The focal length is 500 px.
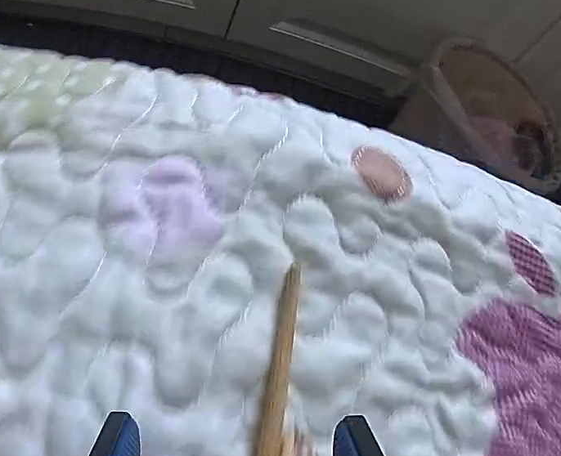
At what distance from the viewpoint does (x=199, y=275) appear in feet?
0.498

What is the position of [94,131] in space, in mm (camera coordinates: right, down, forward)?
(-61, -34, 160)

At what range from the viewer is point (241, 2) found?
29.46 inches

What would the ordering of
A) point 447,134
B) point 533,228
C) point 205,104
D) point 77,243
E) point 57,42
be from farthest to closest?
point 57,42 > point 447,134 > point 533,228 > point 205,104 > point 77,243

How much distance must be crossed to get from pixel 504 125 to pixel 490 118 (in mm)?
28

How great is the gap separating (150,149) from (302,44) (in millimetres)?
720

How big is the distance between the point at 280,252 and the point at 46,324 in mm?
77

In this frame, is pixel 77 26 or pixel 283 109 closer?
pixel 283 109

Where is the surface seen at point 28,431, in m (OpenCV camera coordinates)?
(-0.069, 0.054, 0.116)

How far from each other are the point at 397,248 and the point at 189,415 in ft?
0.309

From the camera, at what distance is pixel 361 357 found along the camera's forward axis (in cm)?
16.1

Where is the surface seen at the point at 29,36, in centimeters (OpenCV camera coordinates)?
(-42.1, -35.1, 75.6)

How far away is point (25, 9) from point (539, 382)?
2.966 ft

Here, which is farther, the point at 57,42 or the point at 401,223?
the point at 57,42

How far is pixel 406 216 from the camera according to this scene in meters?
0.185

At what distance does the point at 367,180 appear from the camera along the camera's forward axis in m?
0.183

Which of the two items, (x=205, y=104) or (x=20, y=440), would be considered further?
(x=205, y=104)

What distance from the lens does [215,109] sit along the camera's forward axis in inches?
6.97

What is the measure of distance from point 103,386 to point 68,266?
0.123 feet

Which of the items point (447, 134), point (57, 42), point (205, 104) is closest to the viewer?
point (205, 104)

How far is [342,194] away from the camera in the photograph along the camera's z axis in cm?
17.9

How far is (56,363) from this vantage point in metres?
0.127

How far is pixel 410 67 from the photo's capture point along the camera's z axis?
2.730 feet
